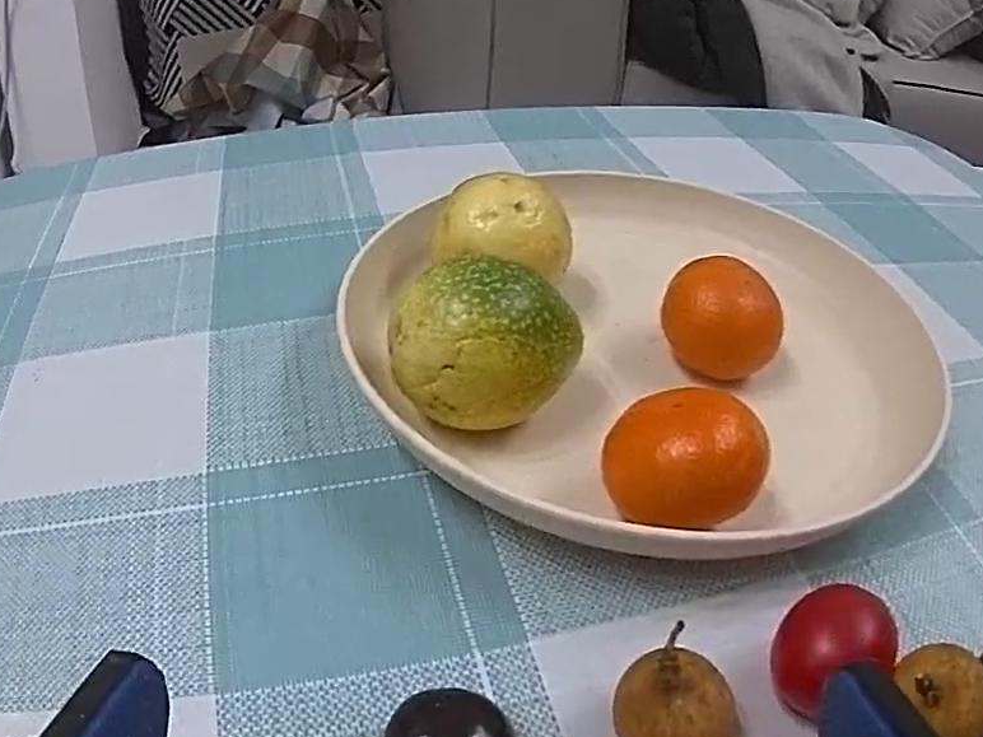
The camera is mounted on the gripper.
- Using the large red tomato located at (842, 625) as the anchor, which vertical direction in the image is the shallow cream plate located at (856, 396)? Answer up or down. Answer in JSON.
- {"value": "up"}
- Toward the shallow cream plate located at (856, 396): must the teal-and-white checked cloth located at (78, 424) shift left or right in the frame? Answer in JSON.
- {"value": "right"}
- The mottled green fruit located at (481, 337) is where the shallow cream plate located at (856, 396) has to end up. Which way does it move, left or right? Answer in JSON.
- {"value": "left"}
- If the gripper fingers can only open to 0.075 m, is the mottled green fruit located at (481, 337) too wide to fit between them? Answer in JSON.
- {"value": false}
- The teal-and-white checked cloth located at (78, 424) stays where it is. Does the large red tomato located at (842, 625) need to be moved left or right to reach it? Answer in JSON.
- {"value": "left"}
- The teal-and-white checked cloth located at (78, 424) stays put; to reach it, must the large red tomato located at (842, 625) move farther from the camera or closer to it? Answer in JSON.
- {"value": "farther"}
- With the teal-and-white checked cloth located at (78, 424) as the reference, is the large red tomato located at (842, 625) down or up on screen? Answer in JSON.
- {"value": "down"}
